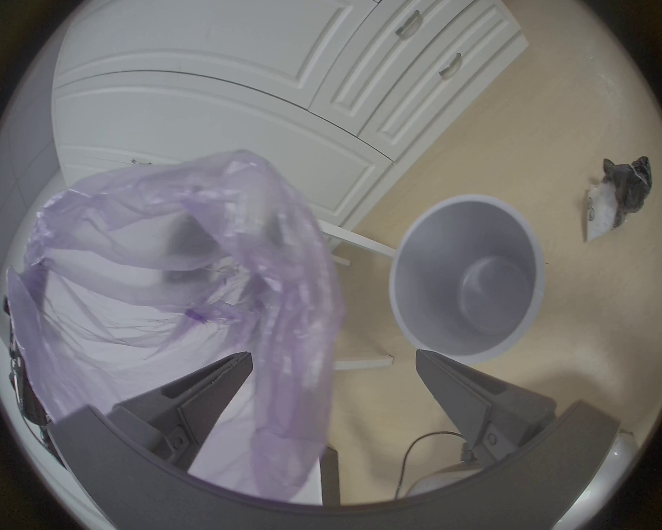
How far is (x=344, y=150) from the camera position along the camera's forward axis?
1.872 ft

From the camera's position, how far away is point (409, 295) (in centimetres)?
30.4

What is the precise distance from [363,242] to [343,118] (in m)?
0.41

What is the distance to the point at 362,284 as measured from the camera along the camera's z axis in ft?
2.51

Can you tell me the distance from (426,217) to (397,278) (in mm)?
114

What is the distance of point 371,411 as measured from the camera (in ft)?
1.72

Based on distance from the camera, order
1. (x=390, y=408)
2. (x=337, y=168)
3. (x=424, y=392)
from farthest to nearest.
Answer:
(x=337, y=168) > (x=390, y=408) > (x=424, y=392)

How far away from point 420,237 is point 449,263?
116 mm

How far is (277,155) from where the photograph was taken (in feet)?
1.85

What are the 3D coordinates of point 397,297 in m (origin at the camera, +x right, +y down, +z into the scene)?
(0.114, 0.054, 0.292)

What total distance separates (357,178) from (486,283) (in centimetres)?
57.6

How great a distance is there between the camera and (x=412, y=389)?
42.8 centimetres

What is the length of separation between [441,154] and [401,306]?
0.58 metres

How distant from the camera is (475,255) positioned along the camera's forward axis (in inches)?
12.79

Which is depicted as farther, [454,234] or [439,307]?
[439,307]

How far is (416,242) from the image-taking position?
0.970 feet

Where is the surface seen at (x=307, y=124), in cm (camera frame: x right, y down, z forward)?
(-7.7, -45.4, 48.3)

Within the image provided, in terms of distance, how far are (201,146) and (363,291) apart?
33.39 inches

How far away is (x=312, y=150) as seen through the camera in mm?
564

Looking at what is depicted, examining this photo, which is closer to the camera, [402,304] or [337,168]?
[402,304]

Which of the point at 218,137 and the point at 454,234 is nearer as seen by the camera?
the point at 454,234

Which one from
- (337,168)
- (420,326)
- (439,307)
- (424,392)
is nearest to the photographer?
(420,326)

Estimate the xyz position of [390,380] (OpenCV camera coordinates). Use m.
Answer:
(0.193, 0.370, 0.506)
